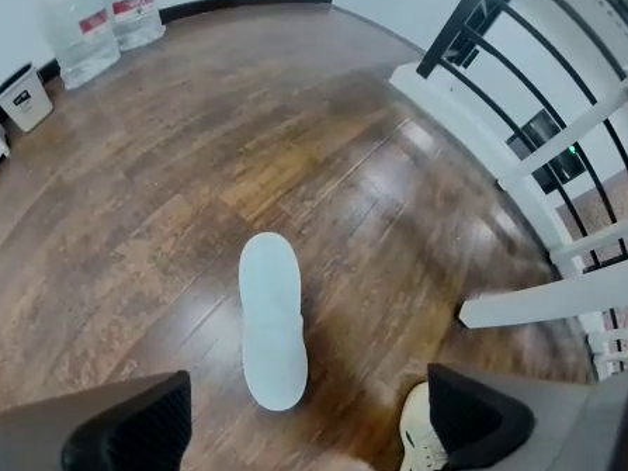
Depth reading at the slipper at (273, 319)? Close to 37.9 centimetres.
Exceeds 20 centimetres in width: the slipper at (273, 319)? Reply YES or NO. NO
